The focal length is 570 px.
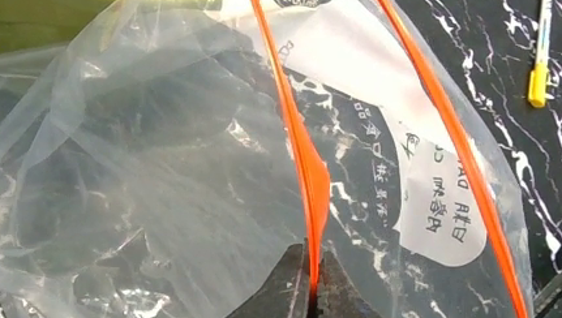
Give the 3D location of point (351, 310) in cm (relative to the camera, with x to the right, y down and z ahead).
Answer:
(1.2, 2.7, 9.7)

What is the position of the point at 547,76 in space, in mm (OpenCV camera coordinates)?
(259, -81, 534)

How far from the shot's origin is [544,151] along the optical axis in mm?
503

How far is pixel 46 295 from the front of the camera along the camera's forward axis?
0.952 feet

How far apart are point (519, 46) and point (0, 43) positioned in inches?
17.55

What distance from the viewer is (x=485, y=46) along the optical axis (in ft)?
1.659

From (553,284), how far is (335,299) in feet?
1.419

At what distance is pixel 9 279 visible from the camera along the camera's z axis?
28.8 centimetres

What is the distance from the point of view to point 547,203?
1.599ft

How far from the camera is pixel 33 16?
215 millimetres

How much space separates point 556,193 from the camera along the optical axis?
1.626ft

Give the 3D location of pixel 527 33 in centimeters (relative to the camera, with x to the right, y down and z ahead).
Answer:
(24.0, -12.3, 53.8)

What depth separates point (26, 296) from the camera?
288mm

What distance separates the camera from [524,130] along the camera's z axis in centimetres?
50.0
